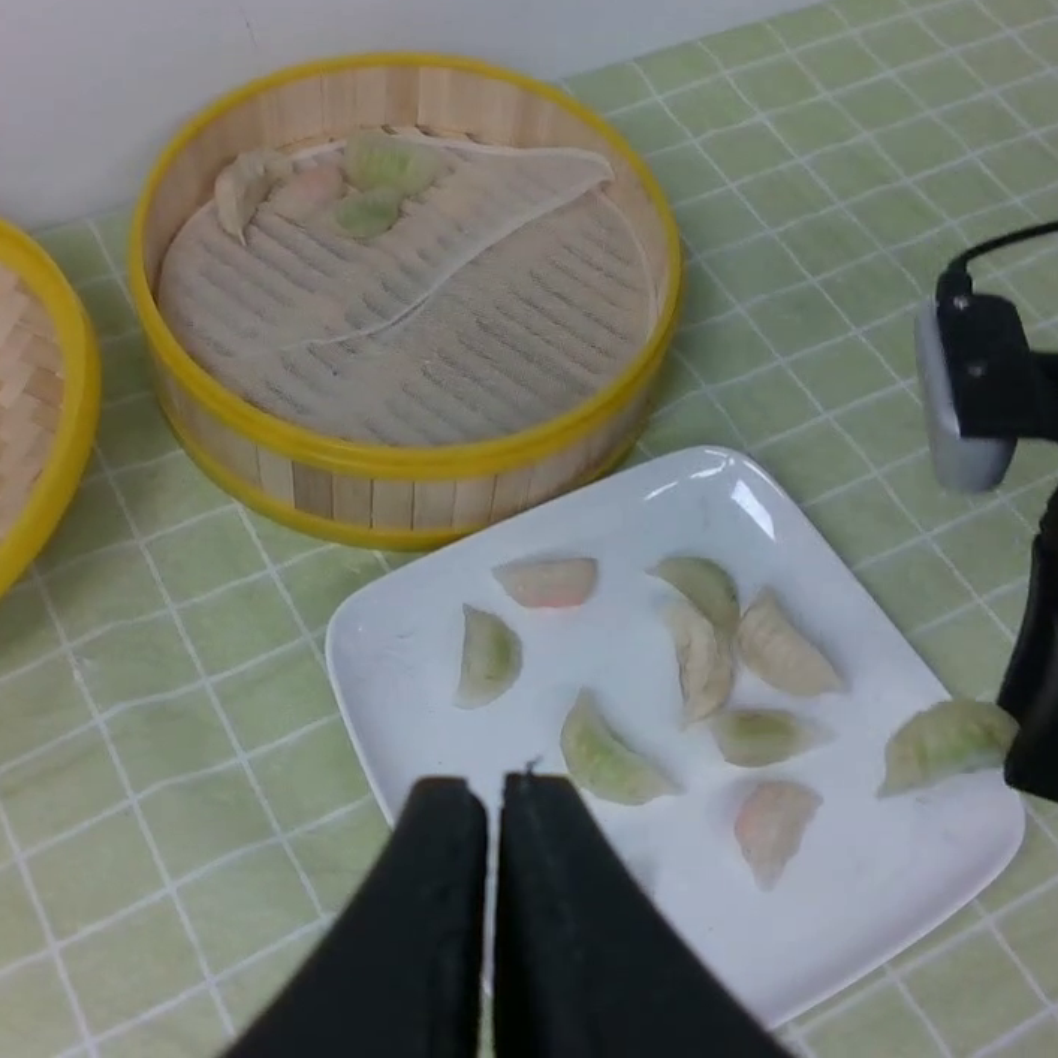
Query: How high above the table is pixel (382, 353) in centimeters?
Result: 2.6 centimeters
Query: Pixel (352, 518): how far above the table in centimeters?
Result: 2.2 centimeters
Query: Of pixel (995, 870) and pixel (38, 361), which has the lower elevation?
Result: pixel (995, 870)
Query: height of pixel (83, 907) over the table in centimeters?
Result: 0.0 centimeters
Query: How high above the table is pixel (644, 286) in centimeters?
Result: 4.8 centimeters
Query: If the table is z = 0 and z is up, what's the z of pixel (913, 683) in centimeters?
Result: 1.5 centimeters
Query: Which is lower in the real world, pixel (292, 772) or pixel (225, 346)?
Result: pixel (292, 772)
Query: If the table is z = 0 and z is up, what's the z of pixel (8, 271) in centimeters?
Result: 6.4 centimeters
